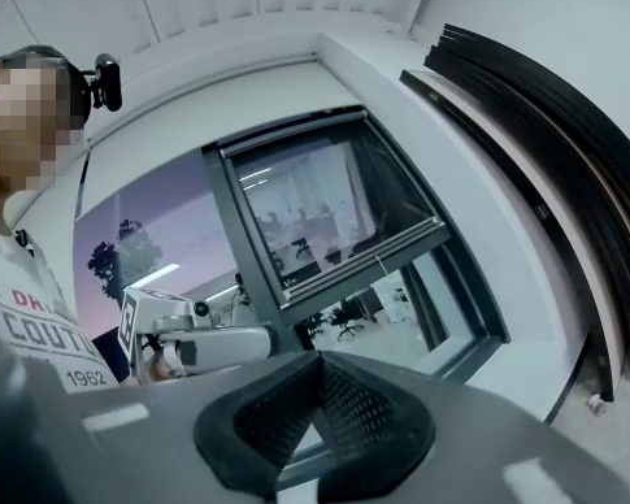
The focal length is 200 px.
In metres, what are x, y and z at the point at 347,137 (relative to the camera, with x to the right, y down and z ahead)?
(0.178, -0.643, 0.994)

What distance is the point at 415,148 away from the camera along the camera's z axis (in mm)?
845

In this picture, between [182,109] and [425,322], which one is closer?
[182,109]

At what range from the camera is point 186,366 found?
126mm

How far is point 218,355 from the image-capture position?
0.405 ft

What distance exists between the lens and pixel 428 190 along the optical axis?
2.810 ft

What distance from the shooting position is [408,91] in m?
0.72

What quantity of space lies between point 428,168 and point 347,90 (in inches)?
28.07

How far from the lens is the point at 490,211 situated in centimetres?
60.8

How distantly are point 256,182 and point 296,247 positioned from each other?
1.215ft

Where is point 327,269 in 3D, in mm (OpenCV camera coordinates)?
(50, 67, 742)

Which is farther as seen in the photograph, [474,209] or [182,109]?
[182,109]

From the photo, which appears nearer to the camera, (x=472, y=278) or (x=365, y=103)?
(x=472, y=278)

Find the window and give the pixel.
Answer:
(329,214)

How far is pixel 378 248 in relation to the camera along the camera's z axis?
2.558ft

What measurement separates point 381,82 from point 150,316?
4.128ft

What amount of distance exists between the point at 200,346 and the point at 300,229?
2.356 feet

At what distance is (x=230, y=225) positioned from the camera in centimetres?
72.8
